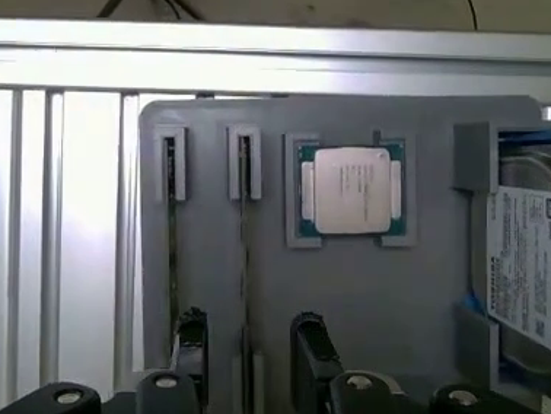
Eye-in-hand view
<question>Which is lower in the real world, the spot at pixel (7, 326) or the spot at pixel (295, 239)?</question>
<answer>It's the spot at pixel (7, 326).</answer>
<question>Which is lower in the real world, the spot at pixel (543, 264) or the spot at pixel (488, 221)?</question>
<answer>The spot at pixel (488, 221) is lower.</answer>
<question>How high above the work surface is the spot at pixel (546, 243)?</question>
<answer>It's 0.082 meters up.</answer>
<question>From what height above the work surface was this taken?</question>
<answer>The camera is at 0.303 meters.</answer>
